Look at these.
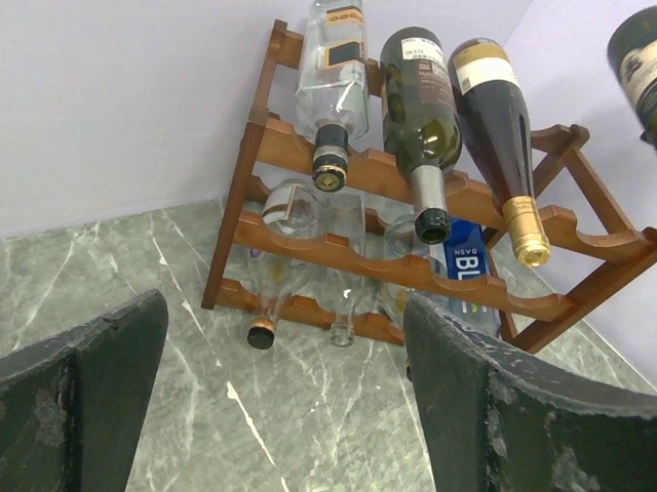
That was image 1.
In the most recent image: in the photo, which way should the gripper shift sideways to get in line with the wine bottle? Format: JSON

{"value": "right"}

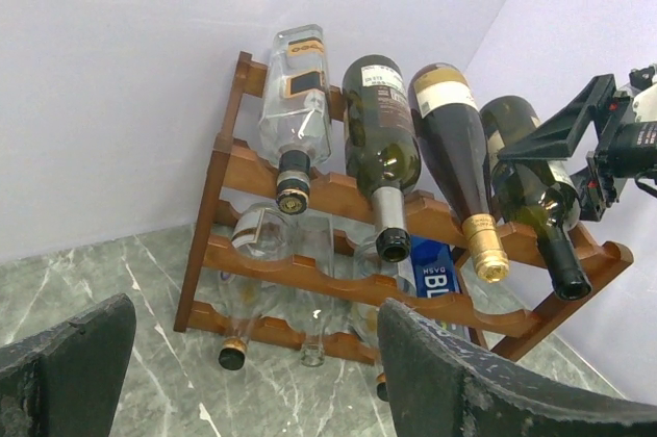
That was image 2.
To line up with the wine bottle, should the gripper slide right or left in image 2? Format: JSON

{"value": "right"}

